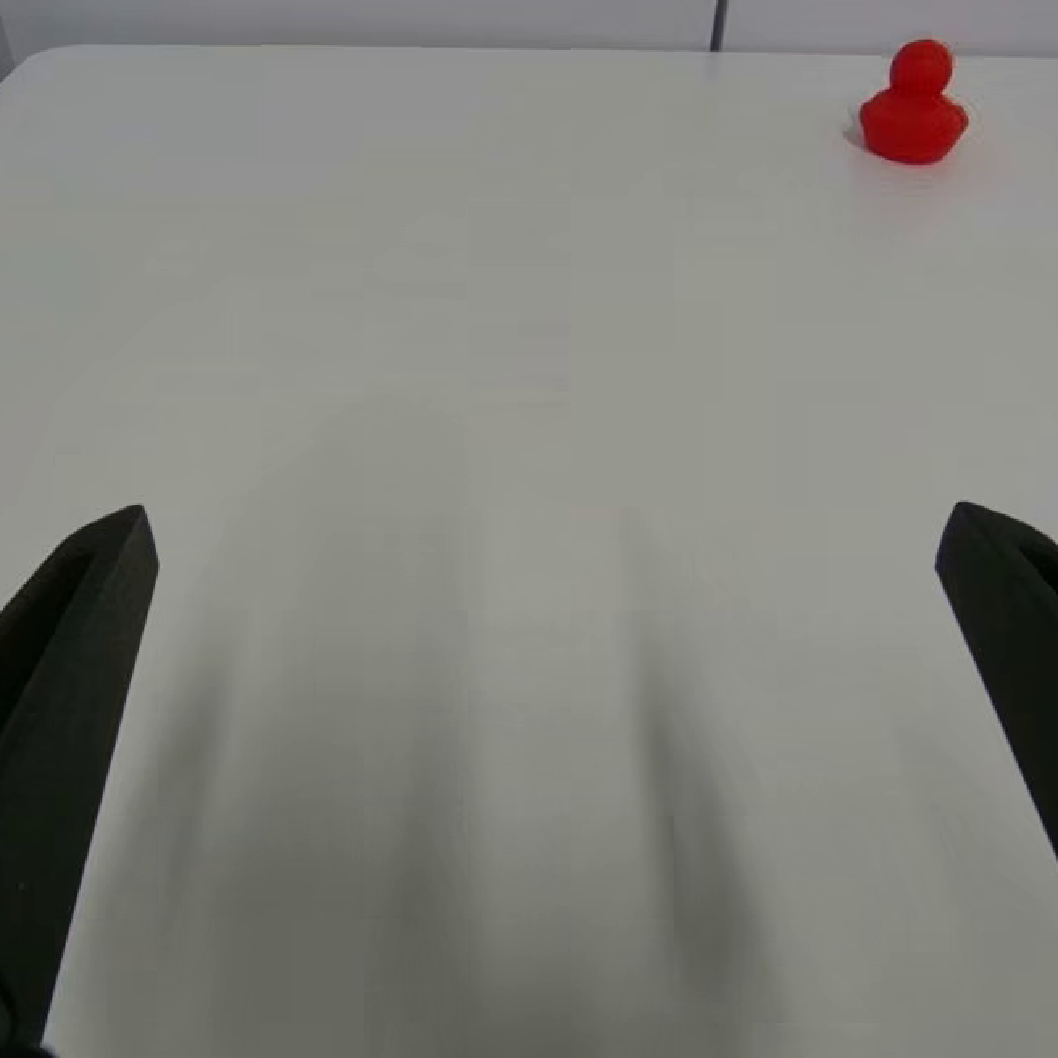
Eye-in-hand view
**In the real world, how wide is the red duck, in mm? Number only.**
39

